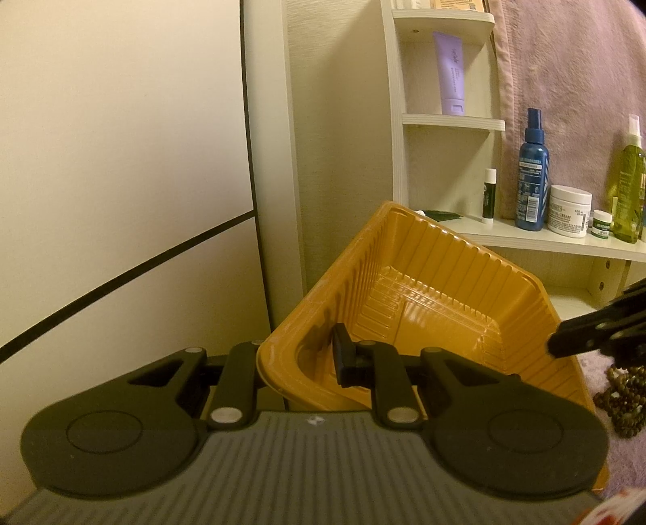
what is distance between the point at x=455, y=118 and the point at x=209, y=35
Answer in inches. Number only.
12.3

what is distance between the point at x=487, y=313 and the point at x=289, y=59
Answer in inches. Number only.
17.6

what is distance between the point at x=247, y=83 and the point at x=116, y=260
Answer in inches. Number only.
12.0

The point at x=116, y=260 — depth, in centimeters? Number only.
23.2

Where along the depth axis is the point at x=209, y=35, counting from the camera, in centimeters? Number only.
28.6

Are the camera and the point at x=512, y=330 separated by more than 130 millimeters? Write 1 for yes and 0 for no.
1

